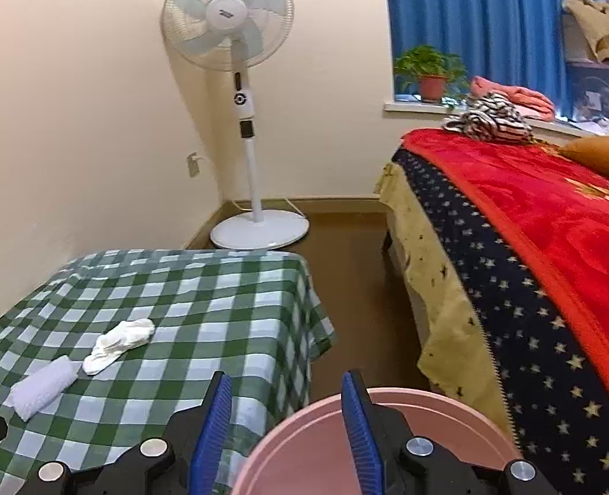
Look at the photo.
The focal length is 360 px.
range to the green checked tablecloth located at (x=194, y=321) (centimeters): 40.7
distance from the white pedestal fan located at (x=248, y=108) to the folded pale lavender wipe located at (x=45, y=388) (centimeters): 115.3
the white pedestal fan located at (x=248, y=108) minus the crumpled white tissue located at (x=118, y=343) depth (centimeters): 87.6
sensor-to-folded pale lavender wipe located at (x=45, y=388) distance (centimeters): 28.6
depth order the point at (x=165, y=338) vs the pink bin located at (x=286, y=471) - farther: point at (x=165, y=338)
